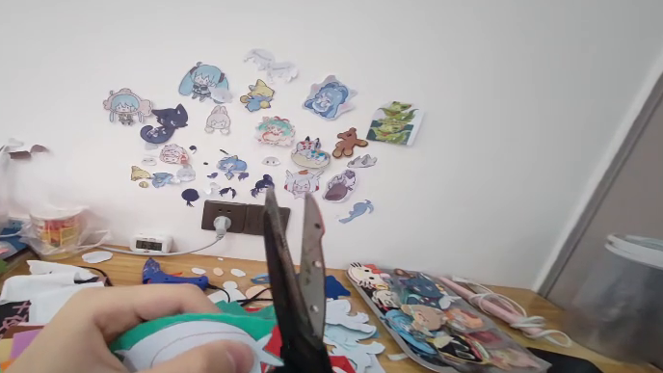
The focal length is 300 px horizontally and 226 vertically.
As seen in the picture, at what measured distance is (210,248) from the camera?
0.618 m

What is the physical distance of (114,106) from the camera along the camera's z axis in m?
0.449

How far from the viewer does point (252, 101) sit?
1.684 ft

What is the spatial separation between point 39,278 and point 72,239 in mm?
115

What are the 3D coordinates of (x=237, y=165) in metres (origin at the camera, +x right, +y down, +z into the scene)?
(-0.172, -0.053, 0.559)

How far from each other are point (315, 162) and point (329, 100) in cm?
14.9

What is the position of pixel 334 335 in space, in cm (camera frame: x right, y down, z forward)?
(-0.1, 28.8, 49.3)

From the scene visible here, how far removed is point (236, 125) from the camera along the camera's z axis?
528 mm

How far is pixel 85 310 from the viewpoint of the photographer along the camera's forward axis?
3.76 inches

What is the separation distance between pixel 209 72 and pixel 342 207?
16.65 inches

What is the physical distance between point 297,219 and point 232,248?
0.543 ft

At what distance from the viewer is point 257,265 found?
0.648m

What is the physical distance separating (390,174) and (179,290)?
56.7cm

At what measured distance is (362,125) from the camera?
0.590 m

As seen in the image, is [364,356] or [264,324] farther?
[364,356]

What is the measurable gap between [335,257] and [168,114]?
51.0 cm

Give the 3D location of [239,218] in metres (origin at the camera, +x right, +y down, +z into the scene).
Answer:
(-0.181, 0.087, 0.600)

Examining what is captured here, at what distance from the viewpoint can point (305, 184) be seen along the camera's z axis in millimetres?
606

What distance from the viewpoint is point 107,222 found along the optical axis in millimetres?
527

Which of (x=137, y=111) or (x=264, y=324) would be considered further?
(x=137, y=111)
